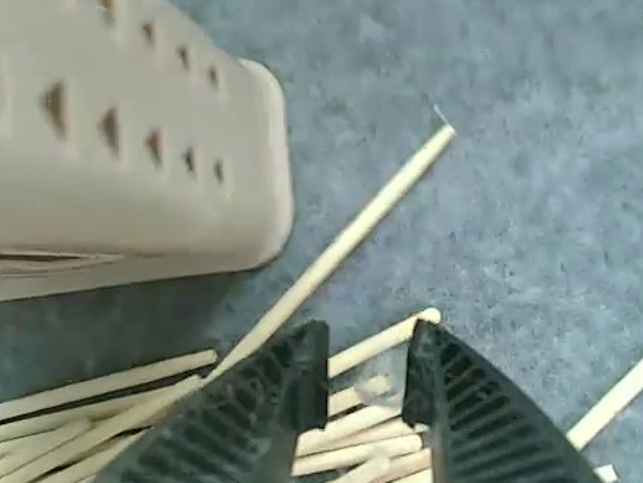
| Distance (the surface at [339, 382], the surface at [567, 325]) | 7.2 centimeters. |
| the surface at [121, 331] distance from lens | 23.5 centimeters. |
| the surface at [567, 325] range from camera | 19.0 centimeters. |
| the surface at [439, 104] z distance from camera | 20.8 centimeters. |
